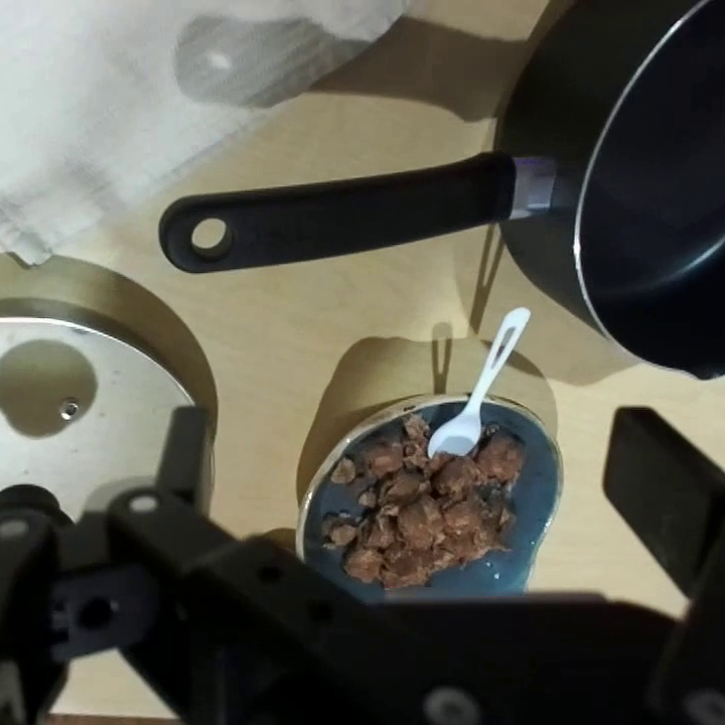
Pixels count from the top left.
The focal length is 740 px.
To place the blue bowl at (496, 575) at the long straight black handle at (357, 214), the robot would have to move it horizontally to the left in the image.
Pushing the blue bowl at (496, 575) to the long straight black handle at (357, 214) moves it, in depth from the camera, closer
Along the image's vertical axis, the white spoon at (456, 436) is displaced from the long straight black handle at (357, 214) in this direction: down.
